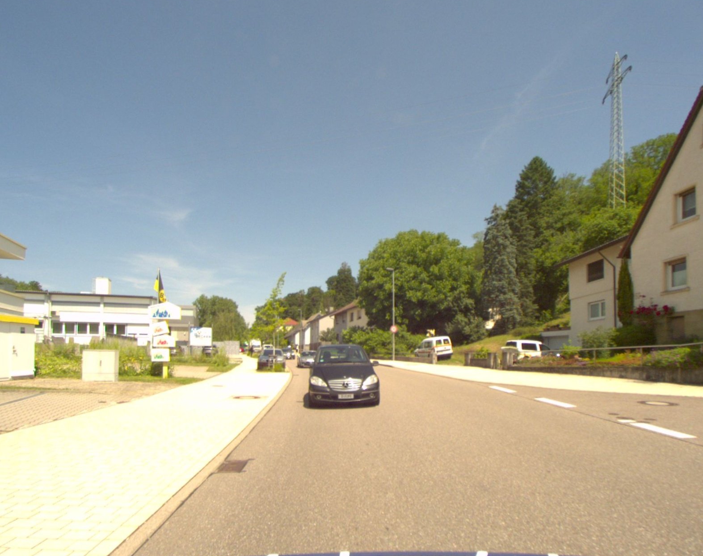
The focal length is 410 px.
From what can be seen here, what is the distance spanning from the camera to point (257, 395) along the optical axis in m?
12.8

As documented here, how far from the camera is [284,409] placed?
1025cm

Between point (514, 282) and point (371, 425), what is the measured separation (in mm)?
35192

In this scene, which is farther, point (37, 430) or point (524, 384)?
point (524, 384)

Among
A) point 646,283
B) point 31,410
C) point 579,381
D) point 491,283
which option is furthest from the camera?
point 491,283

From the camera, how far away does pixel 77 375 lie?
1514cm

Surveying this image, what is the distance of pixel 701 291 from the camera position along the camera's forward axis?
53.7ft

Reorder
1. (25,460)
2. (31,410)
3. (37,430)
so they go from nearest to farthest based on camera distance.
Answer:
(25,460) → (37,430) → (31,410)

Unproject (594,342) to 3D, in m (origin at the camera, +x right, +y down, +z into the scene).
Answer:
(10.25, 2.80, 17.12)

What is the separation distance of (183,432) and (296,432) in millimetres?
2081

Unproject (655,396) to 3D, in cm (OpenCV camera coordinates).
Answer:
(848, 331, 1106)

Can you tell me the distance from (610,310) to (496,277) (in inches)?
555

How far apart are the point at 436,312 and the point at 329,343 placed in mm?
24109

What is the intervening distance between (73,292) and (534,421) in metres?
48.9

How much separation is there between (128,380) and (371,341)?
2851 centimetres

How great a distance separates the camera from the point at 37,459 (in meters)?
5.28

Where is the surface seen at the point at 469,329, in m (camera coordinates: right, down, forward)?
(11.43, 5.09, 39.37)

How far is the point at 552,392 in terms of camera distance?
12110 millimetres

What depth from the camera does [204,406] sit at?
10.3 m

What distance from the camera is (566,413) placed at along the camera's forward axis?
8768mm

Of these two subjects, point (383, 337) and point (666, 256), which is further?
point (383, 337)

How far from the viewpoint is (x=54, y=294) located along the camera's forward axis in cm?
4337
